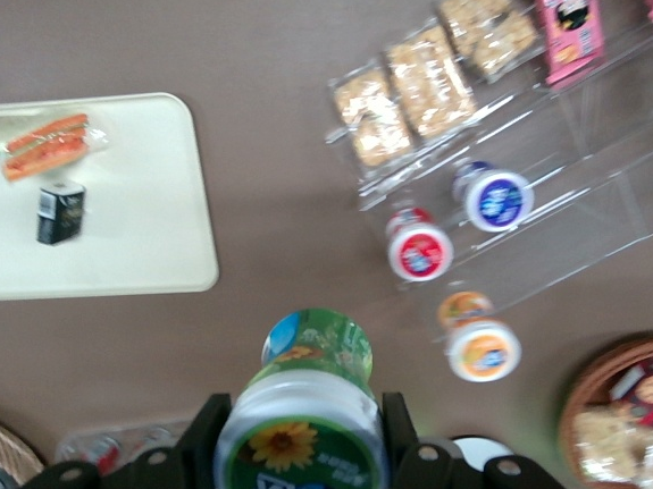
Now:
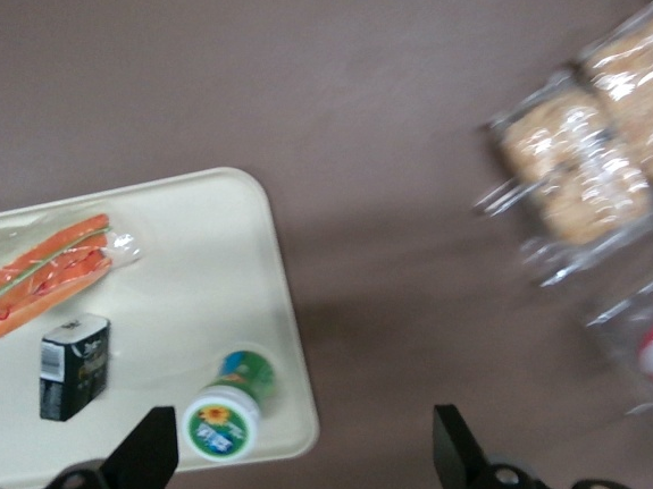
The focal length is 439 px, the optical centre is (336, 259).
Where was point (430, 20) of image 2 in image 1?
[301, 13]
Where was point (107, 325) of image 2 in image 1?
[83, 190]
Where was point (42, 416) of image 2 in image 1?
[38, 239]
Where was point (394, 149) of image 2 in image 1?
[275, 94]
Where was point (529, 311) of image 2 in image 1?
[354, 210]
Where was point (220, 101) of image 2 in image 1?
[165, 48]
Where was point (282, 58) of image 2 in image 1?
[206, 24]
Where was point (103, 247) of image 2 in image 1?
[83, 136]
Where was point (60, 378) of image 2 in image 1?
[51, 216]
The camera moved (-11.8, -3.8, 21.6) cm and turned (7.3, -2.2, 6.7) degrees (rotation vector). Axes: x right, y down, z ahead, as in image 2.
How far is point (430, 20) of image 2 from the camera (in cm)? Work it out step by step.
Match in image 1: (301, 13)
Lens distortion: small
Without the rotation = (301, 13) rotated by (-7.3, 2.2, -6.7) degrees = (296, 87)
Parallax in x = 296 - 430 = -134 px
Pixels from centre = 296 - 336 = -40 px
Depth = (focal length · move right - pixels from centre · move ahead) / parallax = (439 · (-11.8) - (-40) · 21.6) / (-134) = (-5180.2 - (-864)) / (-134) = -4316.2 / (-134) = 32.2 cm
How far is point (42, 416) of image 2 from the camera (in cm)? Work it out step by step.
Match in image 1: (38, 239)
Lens distortion: small
Without the rotation = (38, 239) rotated by (-7.3, 2.2, -6.7) degrees = (63, 328)
Parallax in y = 328 - 416 = -88 px
Pixels from centre = 328 - 259 = 69 px
Depth = (focal length · move down - pixels from centre · move ahead) / parallax = (439 · (-3.8) - 69 · 21.6) / (-88) = (-1668.2 - 1490.4) / (-88) = -3158.6 / (-88) = 35.9 cm
